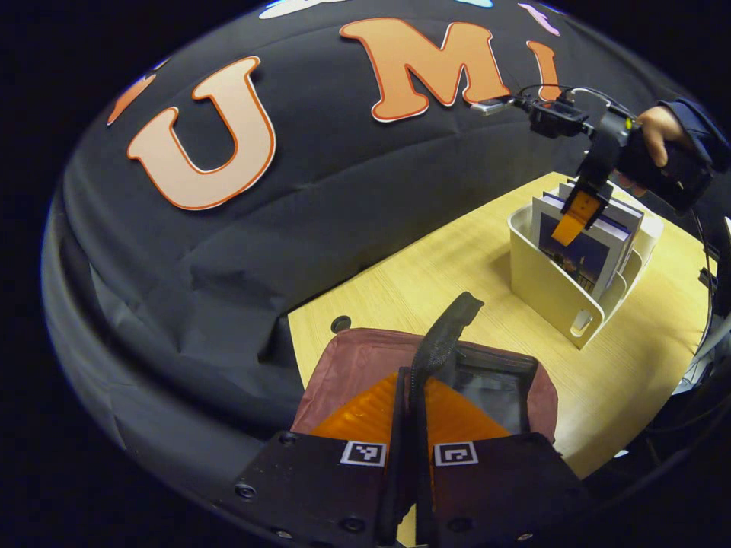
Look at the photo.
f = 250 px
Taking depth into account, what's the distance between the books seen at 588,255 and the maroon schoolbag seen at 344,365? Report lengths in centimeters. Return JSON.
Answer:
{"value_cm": 43.4}
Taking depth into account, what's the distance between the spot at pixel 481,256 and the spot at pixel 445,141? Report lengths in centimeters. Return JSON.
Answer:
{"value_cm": 33.2}
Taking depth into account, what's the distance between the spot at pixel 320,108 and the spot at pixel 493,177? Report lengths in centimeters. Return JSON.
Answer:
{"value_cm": 53.6}
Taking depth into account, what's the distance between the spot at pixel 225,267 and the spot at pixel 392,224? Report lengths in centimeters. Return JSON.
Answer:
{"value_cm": 42.4}
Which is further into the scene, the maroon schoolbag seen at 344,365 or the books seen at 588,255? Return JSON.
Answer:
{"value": "maroon schoolbag"}
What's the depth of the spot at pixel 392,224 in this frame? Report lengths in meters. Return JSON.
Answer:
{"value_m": 0.588}
